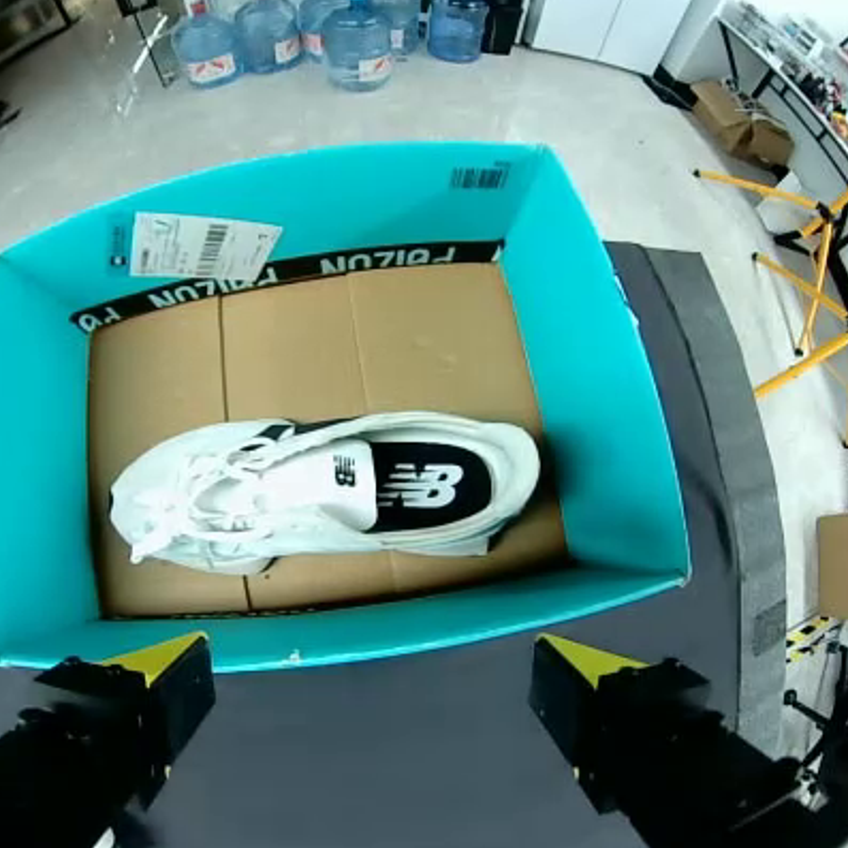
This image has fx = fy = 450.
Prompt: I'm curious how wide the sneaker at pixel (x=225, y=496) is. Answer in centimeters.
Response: 7.4

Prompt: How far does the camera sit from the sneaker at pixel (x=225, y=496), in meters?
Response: 0.258

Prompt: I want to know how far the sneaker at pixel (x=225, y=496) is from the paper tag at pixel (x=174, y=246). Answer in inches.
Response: 7.6

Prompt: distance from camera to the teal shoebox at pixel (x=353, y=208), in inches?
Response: 10.9

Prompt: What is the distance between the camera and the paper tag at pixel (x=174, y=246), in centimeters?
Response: 27.8

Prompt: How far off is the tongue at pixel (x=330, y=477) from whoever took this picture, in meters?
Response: 0.250

